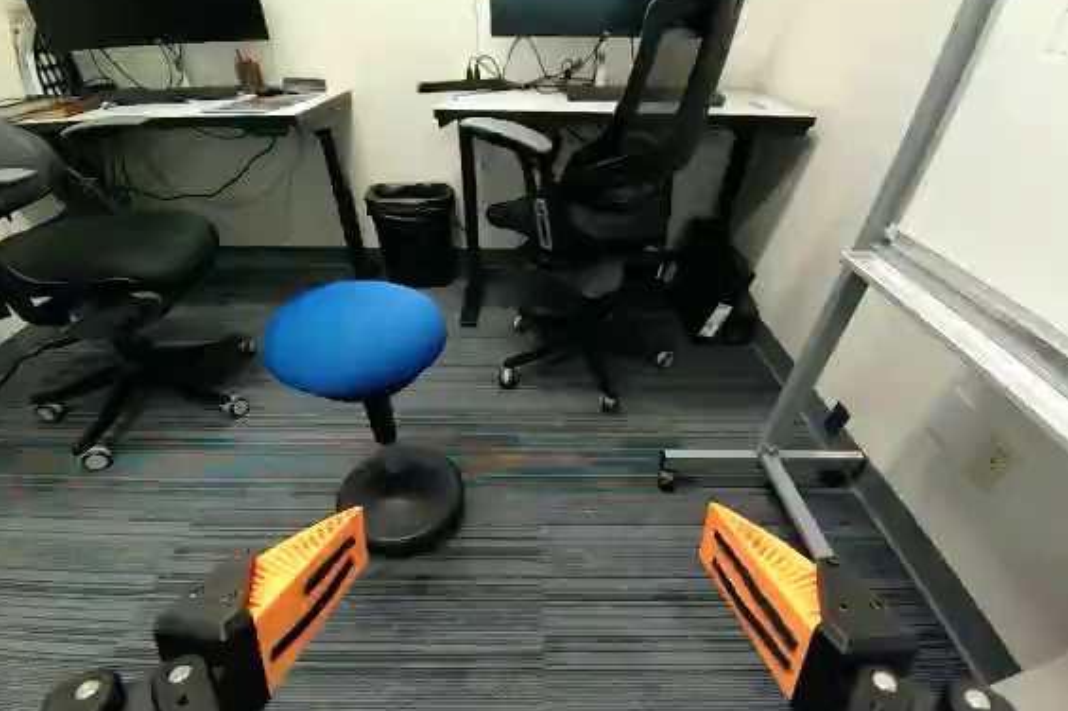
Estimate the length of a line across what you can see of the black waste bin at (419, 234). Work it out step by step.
Real size ≈ 34.5 cm
Opposite edges: (376, 236), (453, 233)
Size in pixels = √((453 - 376)² + (236 - 233)²) = 77 px
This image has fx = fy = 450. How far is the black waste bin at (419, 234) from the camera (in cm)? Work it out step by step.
Distance = focal length × real size / size in pixels = 450 × 34.5 / 77 = 201.6 cm
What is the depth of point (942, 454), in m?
0.999
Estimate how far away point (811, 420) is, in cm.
143.7
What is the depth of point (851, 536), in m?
1.154
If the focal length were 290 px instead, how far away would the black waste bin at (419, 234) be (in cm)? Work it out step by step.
Distance = focal length × real size / size in pixels = 290 × 34.5 / 77 = 129.9 cm
